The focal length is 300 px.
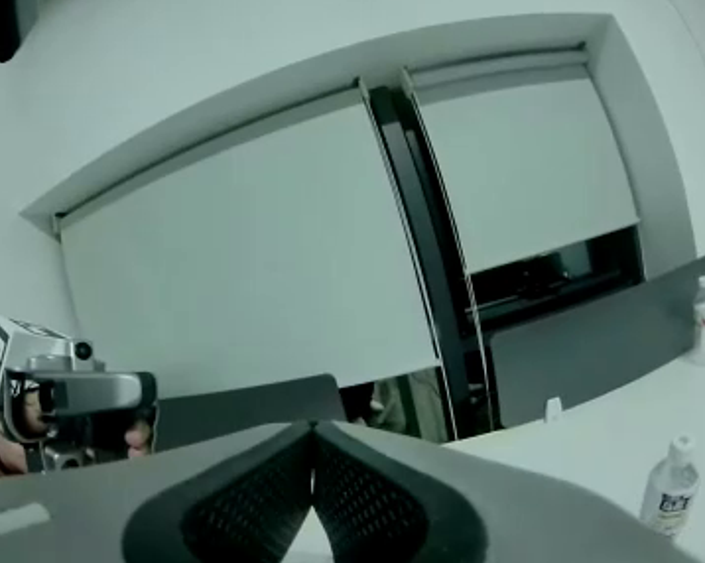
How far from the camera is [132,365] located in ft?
2.890

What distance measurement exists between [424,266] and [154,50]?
107.7 centimetres

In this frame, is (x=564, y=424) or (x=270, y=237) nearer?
(x=564, y=424)

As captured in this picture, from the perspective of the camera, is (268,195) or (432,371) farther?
(432,371)

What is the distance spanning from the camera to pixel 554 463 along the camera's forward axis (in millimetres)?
489

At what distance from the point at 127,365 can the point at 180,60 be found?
104.2cm

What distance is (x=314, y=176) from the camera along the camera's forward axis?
806mm

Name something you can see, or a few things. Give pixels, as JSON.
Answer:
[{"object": "small bottle", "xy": [668, 485]}]

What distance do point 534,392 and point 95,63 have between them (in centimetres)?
165.6

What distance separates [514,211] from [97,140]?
130.6 cm

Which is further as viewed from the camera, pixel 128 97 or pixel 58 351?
pixel 128 97

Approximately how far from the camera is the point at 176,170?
82.4 centimetres

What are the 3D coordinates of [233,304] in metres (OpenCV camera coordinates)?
(-0.357, 0.069, 0.843)

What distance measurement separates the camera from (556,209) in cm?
82.8

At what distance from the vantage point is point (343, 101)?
30.98 inches

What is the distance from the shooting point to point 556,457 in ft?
1.645

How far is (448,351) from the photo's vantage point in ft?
2.935

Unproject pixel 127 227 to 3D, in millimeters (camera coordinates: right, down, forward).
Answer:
(-773, -190, 845)
